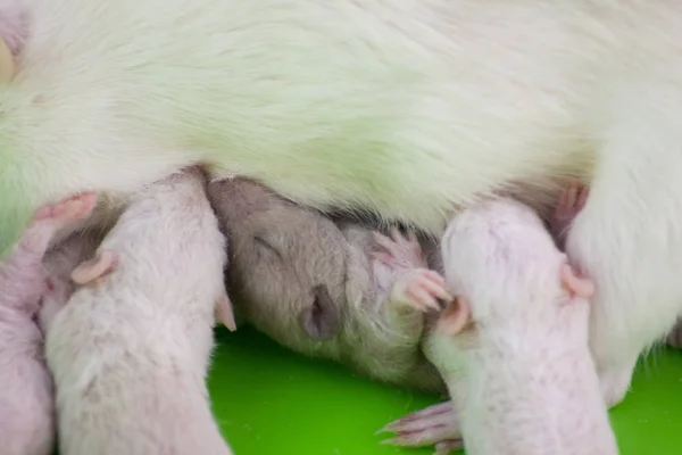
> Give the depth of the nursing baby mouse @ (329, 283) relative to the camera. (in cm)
Depth: 27.2 centimetres.
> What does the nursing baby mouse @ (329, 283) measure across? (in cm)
I'd put it at 2.5 centimetres.
